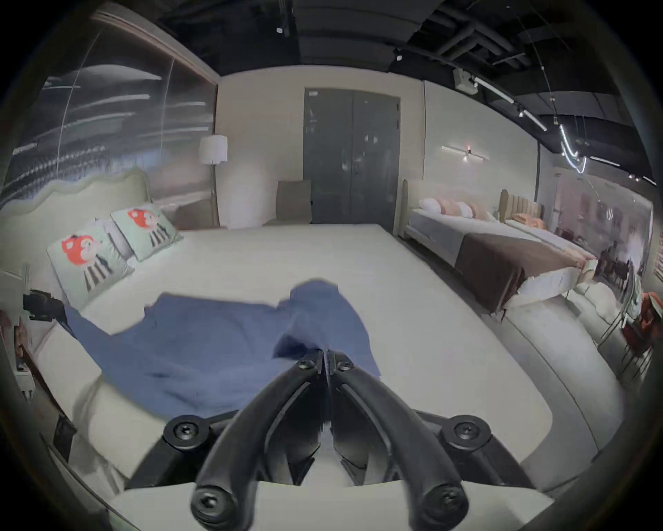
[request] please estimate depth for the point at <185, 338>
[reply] 1.2 ft
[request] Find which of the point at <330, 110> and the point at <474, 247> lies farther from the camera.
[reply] the point at <330, 110>
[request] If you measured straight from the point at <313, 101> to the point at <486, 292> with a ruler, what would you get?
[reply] 10.3 ft
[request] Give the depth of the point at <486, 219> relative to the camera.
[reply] 8.0 ft
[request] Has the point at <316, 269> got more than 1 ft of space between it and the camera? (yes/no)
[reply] yes
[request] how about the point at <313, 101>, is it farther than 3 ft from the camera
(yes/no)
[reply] yes
